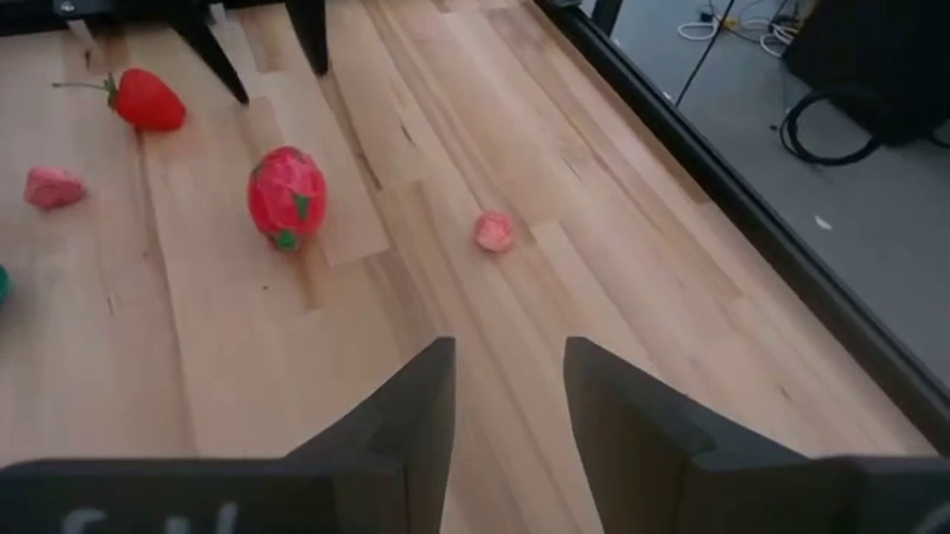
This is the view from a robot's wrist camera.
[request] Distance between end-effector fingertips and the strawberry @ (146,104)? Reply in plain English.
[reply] From the end effector fingertips to the strawberry @ (146,104) it is 35.9 cm.
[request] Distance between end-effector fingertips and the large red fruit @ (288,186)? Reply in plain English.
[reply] From the end effector fingertips to the large red fruit @ (288,186) it is 22.3 cm.
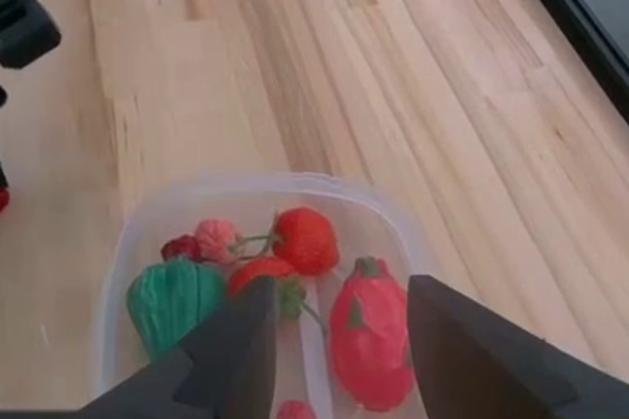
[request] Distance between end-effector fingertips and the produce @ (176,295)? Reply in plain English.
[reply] From the end effector fingertips to the produce @ (176,295) it is 17.4 cm.
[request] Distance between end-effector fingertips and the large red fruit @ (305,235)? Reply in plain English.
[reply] From the end effector fingertips to the large red fruit @ (305,235) it is 18.9 cm.
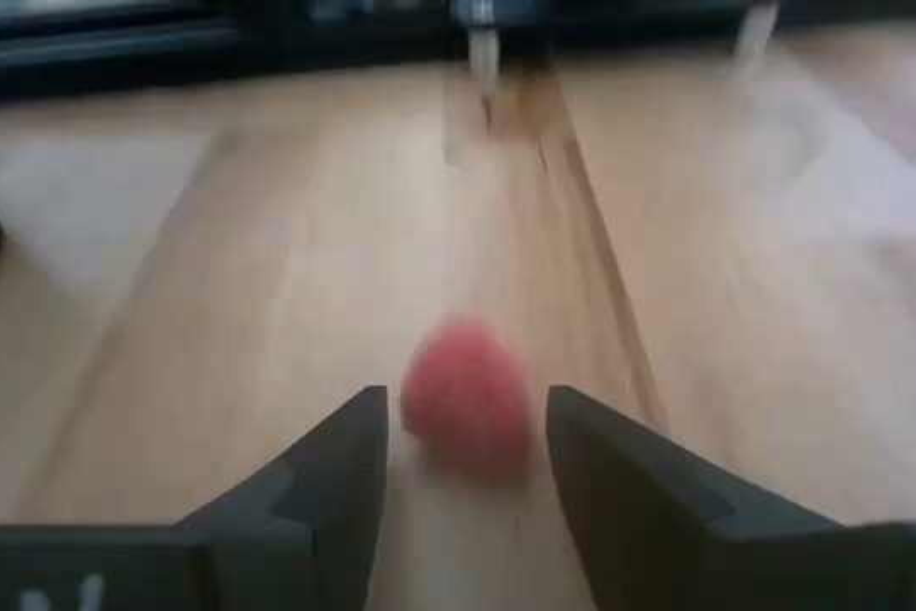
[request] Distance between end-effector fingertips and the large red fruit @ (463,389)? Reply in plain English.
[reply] From the end effector fingertips to the large red fruit @ (463,389) it is 0.7 cm.
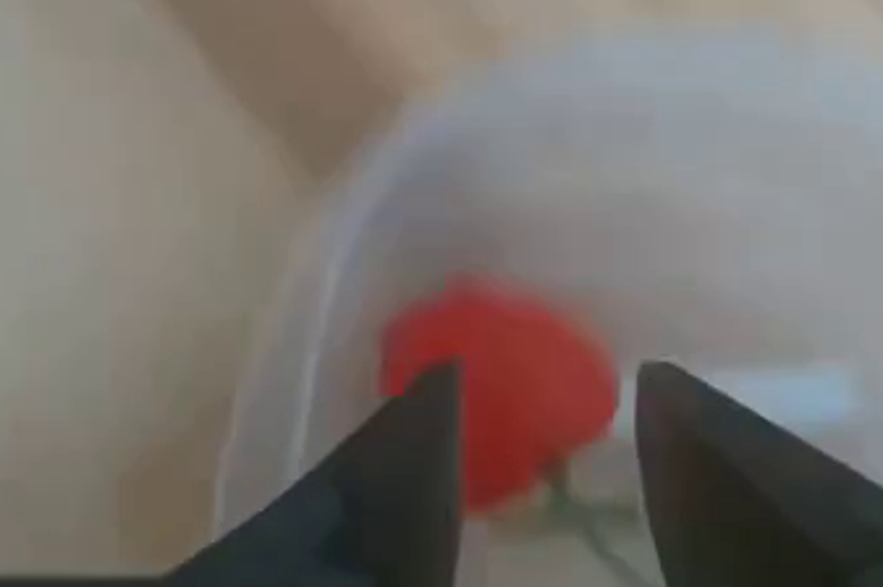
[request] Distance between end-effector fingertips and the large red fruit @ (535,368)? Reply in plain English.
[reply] From the end effector fingertips to the large red fruit @ (535,368) it is 5.4 cm.
